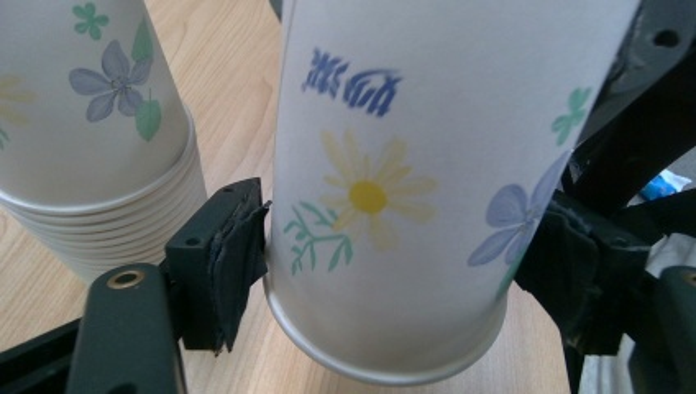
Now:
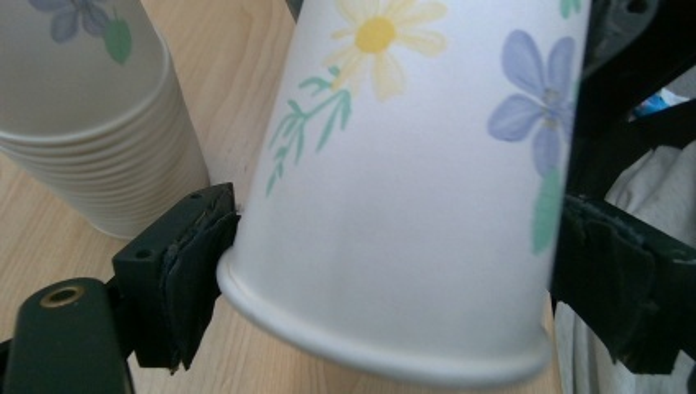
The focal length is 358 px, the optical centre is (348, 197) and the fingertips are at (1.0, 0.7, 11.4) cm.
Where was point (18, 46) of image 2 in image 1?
[52, 125]
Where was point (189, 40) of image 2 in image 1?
[210, 106]
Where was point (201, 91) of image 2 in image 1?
[217, 155]
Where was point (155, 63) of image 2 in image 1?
[180, 139]
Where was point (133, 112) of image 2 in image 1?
[152, 185]
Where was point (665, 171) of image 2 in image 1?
[683, 260]
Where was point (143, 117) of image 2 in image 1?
[161, 190]
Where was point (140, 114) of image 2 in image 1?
[158, 187]
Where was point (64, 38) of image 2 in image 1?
[98, 118]
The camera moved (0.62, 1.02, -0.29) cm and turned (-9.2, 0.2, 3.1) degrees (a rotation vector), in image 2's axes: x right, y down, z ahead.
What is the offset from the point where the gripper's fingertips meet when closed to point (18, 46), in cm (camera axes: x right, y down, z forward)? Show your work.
Match in image 1: (52, 125)
Lens distortion: small
Without the rotation = (52, 125) rotated by (9.2, -0.2, -3.1) degrees = (32, 80)
Parallax in y = 80 - 46 = 34 px
Pixels from centre = 80 - 197 = -117 px
Depth = (focal length * move down - pixels from centre * move ahead) / parallax = (358 * 1.02 - (-117) * (-0.29)) / 34 = (365.16 - 33.93) / 34 = 331.23 / 34 = 9.7 cm
Right of the camera = (x - centre x) * depth / focal length = (18 - 348) * 9.7 / 358 = -8.9 cm
Down from the camera = (y - centre y) * depth / focal length = (46 - 197) * 9.7 / 358 = -4.1 cm
Offset = (right, down, depth) - fingertips = (-8.9, -4.1, 9.7) - (1.0, 0.7, 11.4) = (-9.9, -4.8, -1.7) cm
Would closing now pinch that exact spot? no
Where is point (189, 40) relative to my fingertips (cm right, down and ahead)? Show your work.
Match in image 1: (210, 106)
Lens distortion: small, but the shift is too small to rely on once the turn is undone
Estimated depth ~ 27.6 cm
Right of the camera ~ -12.4 cm
Down from the camera ~ -12.2 cm
Offset = (right, down, depth) - fingertips = (-12.4, -12.2, 27.6) - (1.0, 0.7, 11.4) = (-13.4, -12.9, 16.2) cm
Would closing now pinch that exact spot? no
